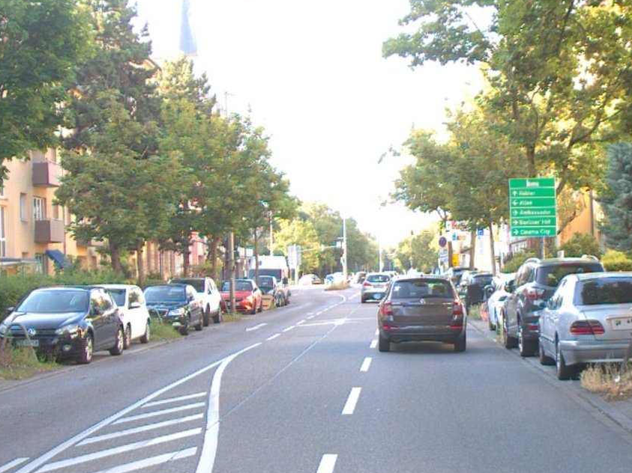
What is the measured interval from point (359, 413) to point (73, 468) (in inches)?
153

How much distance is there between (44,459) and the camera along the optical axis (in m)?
10.6

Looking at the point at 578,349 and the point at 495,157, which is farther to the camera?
the point at 495,157

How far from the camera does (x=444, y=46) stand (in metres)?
26.2

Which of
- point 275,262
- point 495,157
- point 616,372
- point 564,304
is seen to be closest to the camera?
point 616,372

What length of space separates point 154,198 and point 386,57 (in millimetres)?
10414

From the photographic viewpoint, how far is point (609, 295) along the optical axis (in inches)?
629

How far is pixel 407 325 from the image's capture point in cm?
2244

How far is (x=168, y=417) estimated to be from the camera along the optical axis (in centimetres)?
1349

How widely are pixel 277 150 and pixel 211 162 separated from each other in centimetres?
318

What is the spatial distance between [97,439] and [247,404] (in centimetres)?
265

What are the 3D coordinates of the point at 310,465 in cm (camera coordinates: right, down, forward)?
(-4, 175, 970)

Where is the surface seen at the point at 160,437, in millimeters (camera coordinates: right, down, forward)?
(-1487, 1839, 11687)

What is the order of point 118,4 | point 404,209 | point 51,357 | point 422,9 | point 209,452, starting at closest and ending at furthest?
point 209,452 < point 51,357 < point 422,9 < point 118,4 < point 404,209

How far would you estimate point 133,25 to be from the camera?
199ft

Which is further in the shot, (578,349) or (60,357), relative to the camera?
(60,357)

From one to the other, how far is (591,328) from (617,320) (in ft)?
1.17

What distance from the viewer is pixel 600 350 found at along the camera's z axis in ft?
51.3

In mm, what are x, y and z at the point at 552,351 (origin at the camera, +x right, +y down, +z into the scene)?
(3733, 1734, 18901)

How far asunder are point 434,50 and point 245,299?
2708 centimetres

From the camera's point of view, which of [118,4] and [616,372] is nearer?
[616,372]

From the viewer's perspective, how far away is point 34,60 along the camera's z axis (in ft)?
69.4

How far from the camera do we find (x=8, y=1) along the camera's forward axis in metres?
20.6
